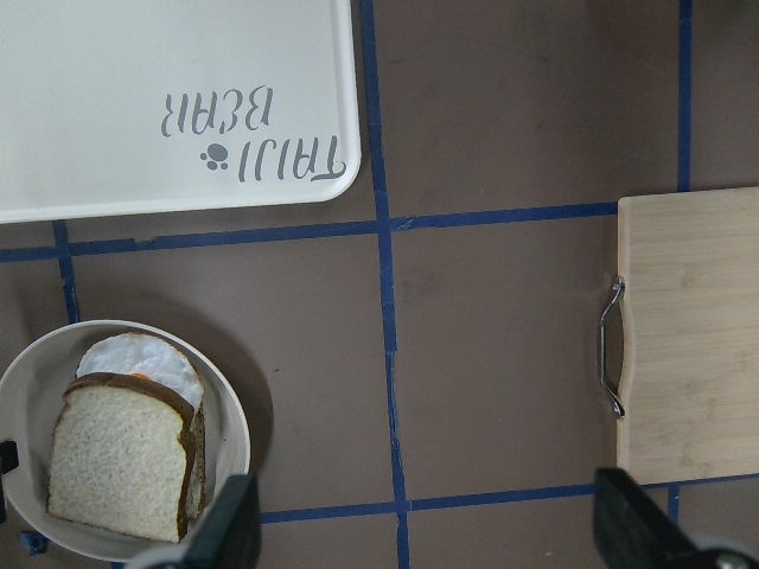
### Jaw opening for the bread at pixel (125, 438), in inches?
4 in.

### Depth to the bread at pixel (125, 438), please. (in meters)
0.40 m.

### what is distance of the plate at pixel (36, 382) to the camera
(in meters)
0.44 m.

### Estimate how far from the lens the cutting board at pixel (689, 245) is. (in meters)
0.43 m.

